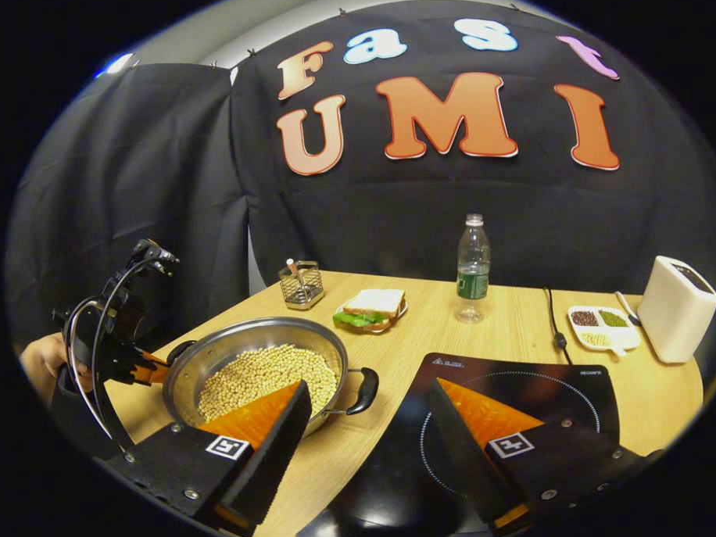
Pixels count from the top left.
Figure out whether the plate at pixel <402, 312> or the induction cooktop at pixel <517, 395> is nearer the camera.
The induction cooktop
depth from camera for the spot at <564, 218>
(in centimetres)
47.8 cm
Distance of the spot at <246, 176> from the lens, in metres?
0.807 m
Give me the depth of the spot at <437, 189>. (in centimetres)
63.8 cm
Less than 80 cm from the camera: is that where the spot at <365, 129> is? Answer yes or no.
Yes
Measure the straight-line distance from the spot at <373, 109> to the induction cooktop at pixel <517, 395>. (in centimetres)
80.9 cm
